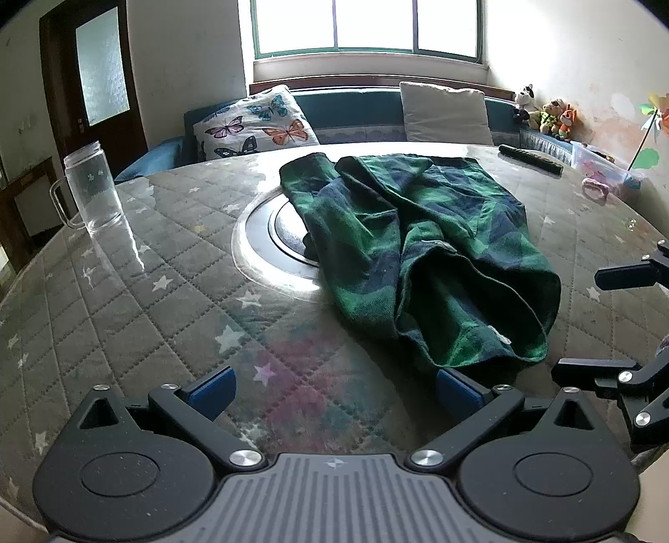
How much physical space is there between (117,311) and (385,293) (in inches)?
9.87

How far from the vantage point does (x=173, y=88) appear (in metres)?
1.628

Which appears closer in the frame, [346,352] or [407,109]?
[346,352]

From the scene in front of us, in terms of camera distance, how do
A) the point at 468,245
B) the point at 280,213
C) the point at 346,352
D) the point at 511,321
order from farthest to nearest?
the point at 280,213 → the point at 468,245 → the point at 346,352 → the point at 511,321

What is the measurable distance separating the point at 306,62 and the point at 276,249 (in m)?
2.497

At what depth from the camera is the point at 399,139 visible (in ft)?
6.118

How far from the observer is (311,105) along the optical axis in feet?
5.630

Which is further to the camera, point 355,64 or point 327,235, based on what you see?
point 355,64

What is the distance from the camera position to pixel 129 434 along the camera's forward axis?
0.190 ft

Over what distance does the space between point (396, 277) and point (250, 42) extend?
261.0cm

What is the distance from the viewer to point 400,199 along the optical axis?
27.6cm

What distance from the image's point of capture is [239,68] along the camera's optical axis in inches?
65.00

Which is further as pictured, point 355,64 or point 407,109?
point 355,64

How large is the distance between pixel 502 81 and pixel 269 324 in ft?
9.480

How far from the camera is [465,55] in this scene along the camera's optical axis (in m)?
2.212

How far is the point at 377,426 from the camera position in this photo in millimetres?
154

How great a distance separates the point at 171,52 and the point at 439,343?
229.5 centimetres

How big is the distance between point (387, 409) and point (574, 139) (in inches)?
86.54

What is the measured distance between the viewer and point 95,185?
394 mm

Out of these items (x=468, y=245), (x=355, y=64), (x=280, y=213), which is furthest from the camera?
(x=355, y=64)

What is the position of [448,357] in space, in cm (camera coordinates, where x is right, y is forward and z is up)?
(6.3, 16.0, -4.7)

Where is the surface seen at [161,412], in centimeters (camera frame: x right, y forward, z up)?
(-5.1, 7.5, -4.0)

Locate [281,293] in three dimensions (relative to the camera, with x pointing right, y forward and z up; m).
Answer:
(-0.043, 0.251, -0.017)
